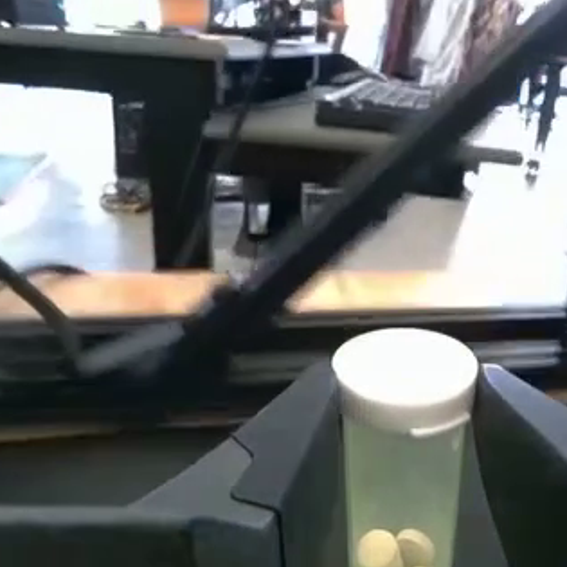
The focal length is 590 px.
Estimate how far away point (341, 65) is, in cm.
110.1
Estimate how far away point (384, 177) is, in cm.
24.7
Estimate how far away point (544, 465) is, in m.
0.07
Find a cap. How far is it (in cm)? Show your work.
Location: (405, 369)
Endpoints: (334, 368), (474, 392)
Apparent size = √((474 - 334)² + (392 - 368)²) = 142 px
Physical size ≈ 2.5 cm
Distance = focal length × physical size / apparent size = 590 × 2.5 / 142 = 10.4 cm
